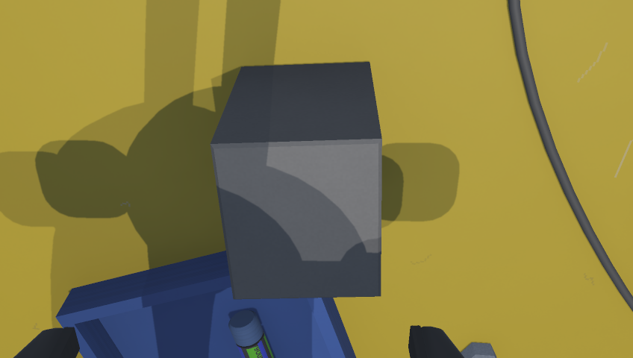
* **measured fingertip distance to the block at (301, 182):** 38 mm
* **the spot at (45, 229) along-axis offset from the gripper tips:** 88 mm
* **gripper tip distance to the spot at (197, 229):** 97 mm
